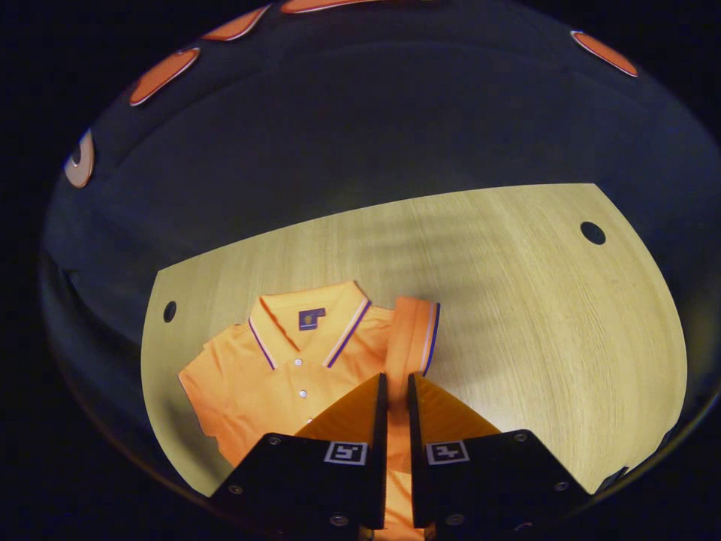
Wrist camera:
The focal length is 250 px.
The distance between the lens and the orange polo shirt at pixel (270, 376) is 263 mm.
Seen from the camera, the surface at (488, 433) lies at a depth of 63 mm.
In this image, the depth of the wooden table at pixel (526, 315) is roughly 235 mm.
